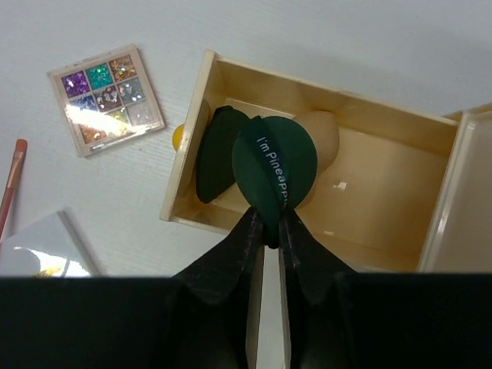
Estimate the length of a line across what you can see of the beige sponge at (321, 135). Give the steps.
Physical size ≈ 2.8 cm
Endpoints: (311, 112), (333, 160)
Size in the image = sqrt((333 - 311)^2 + (160 - 112)^2) = 53 px
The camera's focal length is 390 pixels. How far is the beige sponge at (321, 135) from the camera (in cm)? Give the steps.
Depth = focal length * physical size / size in the image = 390 * 2.8 / 53 = 20.6 cm
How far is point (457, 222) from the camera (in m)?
0.161
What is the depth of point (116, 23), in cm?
30.6
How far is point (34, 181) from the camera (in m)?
0.297
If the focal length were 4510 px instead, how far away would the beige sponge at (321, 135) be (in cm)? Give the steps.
Depth = focal length * physical size / size in the image = 4510 * 2.8 / 53 = 238.3 cm
